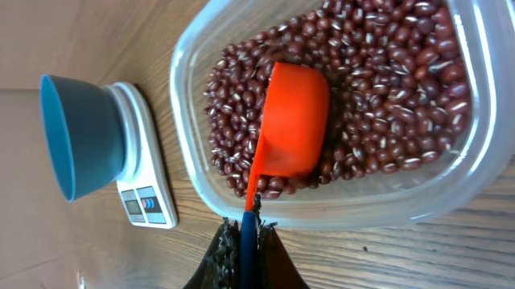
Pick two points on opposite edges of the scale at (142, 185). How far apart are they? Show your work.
Actual size: about 21.3 cm
Edges: (116, 82), (153, 226)
Size in pixels = sqrt((153 - 116)^2 + (226 - 82)^2) = 149 px
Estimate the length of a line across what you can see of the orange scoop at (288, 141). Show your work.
Actual size: about 3.1 cm
Edges: (260, 135), (321, 148)
Size in pixels = sqrt((321 - 260)^2 + (148 - 135)^2) = 62 px
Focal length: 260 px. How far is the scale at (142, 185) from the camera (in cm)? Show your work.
Depth = focal length * actual size / size in pixels = 260 * 21.3 / 149 = 37.2 cm
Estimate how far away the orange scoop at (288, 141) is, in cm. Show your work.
Depth = focal length * actual size / size in pixels = 260 * 3.1 / 62 = 13.0 cm
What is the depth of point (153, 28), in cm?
32.9
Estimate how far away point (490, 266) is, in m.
0.128
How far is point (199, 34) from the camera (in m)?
0.148
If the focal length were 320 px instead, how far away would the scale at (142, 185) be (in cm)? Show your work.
Depth = focal length * actual size / size in pixels = 320 * 21.3 / 149 = 45.7 cm
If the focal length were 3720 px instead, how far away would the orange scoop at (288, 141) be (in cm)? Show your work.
Depth = focal length * actual size / size in pixels = 3720 * 3.1 / 62 = 186.0 cm
